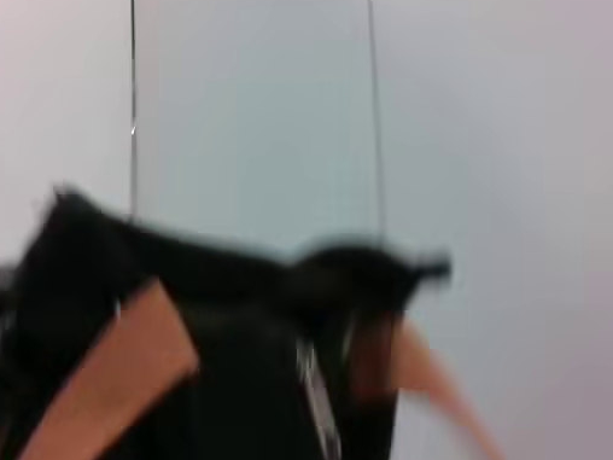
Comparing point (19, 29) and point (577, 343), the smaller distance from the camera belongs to point (577, 343).
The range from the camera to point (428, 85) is 67cm.
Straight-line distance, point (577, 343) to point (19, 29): 65cm.
